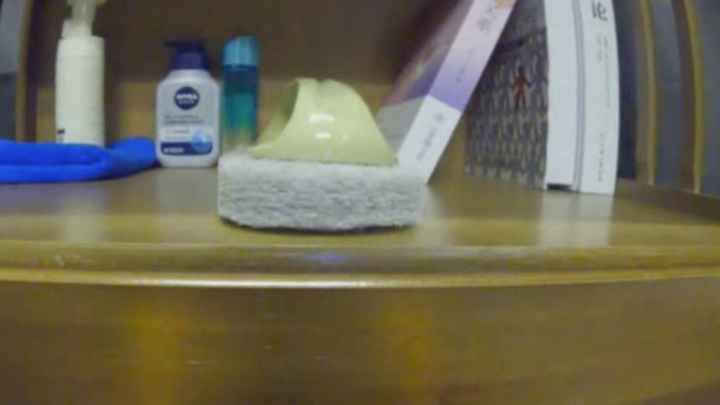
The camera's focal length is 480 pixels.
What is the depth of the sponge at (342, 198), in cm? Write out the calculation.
True size ≈ 6.7 cm
Opposite edges: (217, 187), (420, 205)
Apparent size = √((420 - 217)² + (205 - 187)²) = 204 px
Distance from the camera = focal length × true size / apparent size = 480 × 6.7 / 204 = 15.8 cm
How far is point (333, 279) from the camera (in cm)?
13.0
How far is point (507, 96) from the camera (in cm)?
37.0
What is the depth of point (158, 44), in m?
0.43
